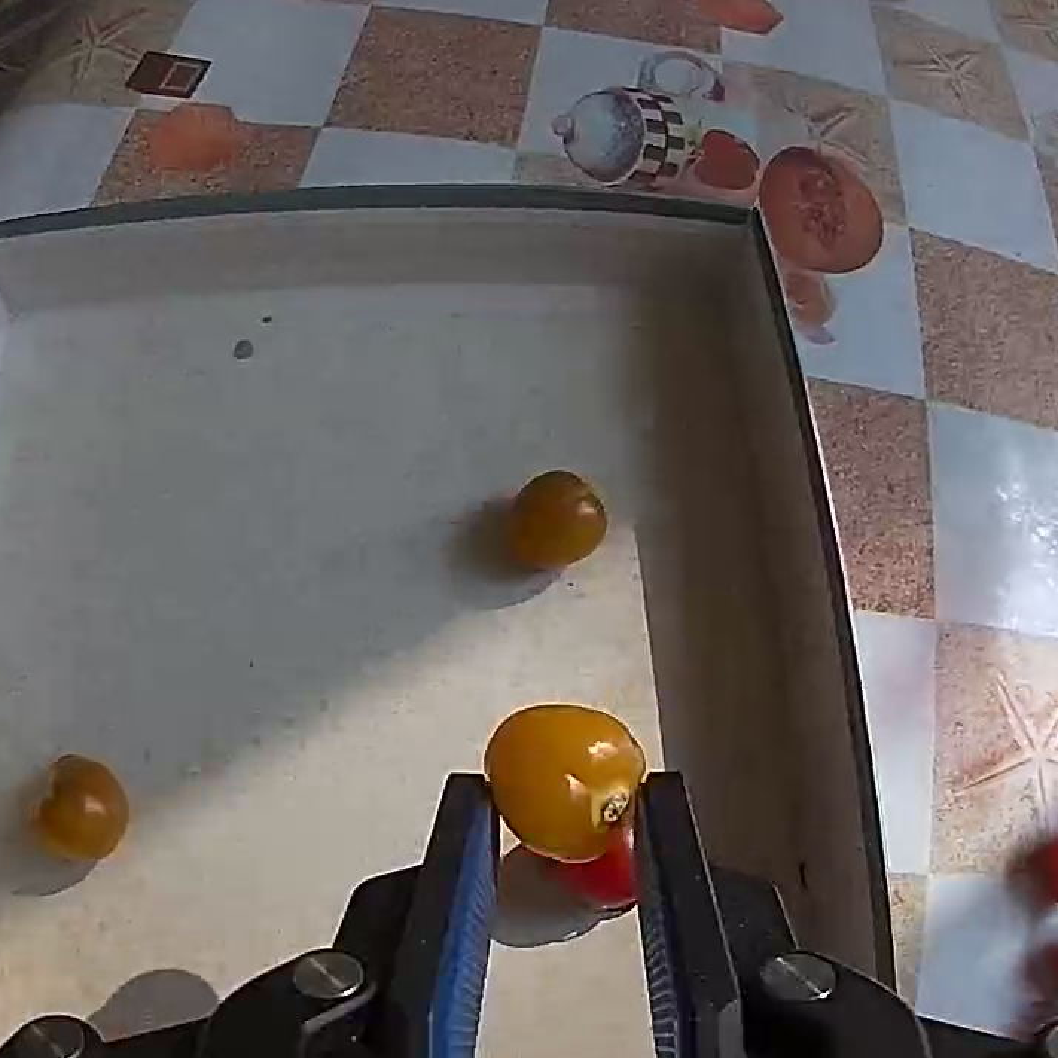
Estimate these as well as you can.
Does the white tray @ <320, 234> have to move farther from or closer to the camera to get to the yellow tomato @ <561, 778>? closer
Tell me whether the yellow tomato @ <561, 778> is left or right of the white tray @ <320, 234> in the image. right
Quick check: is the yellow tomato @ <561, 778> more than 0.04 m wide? no
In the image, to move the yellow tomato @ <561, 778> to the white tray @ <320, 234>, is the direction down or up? up
